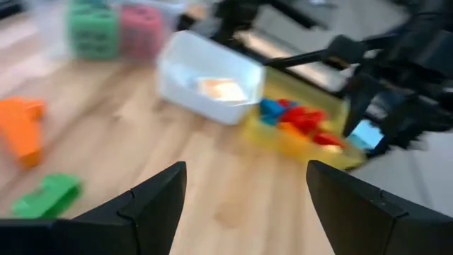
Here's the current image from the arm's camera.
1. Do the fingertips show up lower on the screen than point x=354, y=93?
Yes.
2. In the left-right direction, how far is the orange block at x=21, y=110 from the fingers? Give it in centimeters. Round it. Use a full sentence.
For the fingers to line up with the orange block at x=21, y=110, the hand should shift 29 centimeters to the left.
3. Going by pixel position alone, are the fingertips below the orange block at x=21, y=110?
Yes.
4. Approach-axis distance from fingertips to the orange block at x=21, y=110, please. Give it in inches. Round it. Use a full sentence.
Moving straight along its axis, the tool tip reaches the level of the orange block at x=21, y=110 after 8 inches.
